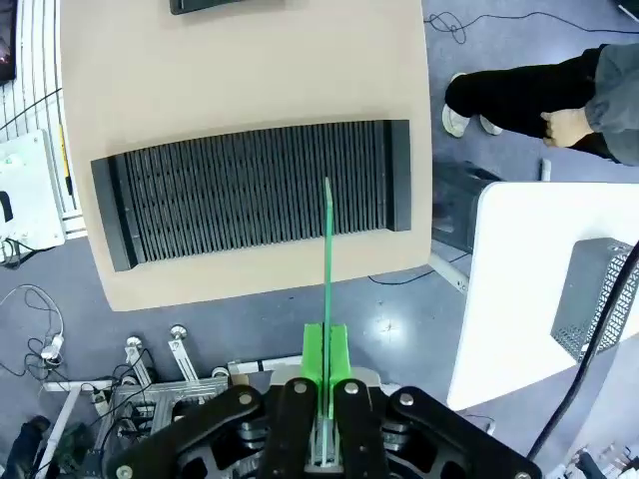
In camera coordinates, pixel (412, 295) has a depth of 176.5 centimeters.
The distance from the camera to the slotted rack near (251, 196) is 53.0 centimeters.
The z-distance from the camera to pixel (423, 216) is 61.8 centimeters.
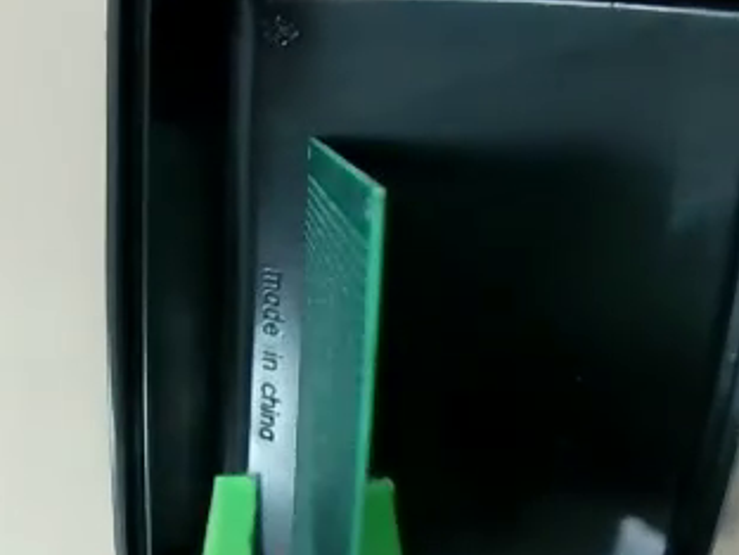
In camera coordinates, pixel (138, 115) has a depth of 17.3 centimeters.
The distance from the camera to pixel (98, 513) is 26.5 centimeters.
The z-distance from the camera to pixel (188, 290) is 19.2 centimeters.
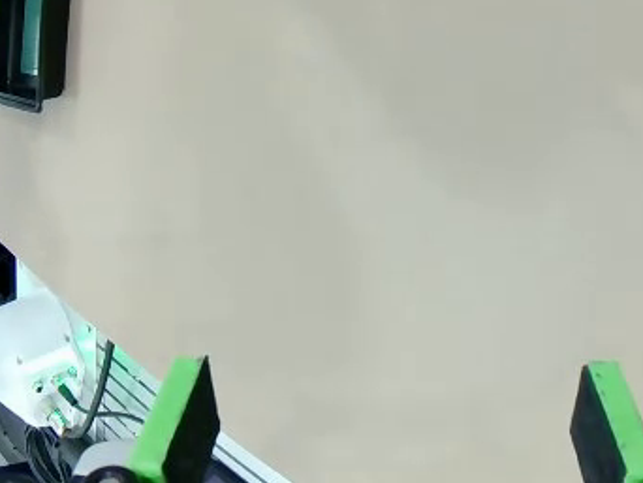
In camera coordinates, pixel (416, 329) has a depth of 34.9 centimeters.
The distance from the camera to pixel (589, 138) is 27.1 centimeters.
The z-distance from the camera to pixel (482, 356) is 32.6 centimeters.
